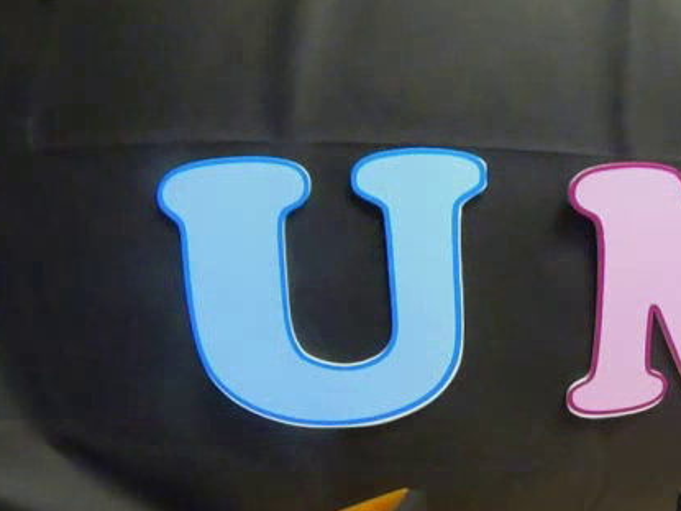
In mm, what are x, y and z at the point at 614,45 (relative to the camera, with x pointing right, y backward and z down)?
(262, -447, -254)

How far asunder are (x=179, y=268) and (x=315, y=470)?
0.28 m

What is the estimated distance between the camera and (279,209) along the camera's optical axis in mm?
503

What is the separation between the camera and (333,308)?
0.50 meters

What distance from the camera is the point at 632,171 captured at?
0.45 m

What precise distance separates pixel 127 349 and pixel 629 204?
566mm

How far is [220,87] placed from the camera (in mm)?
515

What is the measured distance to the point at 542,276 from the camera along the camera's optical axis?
0.48 meters

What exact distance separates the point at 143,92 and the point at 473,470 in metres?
0.59

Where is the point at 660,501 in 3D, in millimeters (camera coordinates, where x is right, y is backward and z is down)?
(362, -492, 357)

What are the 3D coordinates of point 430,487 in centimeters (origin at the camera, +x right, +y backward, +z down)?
(8.1, -53.1, 29.1)

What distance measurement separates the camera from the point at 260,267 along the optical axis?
1.672 ft

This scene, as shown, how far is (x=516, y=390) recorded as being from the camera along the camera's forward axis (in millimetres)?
494

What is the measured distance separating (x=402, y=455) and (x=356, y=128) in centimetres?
38.0

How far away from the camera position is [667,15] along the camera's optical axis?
1.425 ft

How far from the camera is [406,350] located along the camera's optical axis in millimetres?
494

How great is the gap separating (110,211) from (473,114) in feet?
1.32

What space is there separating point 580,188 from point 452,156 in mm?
130
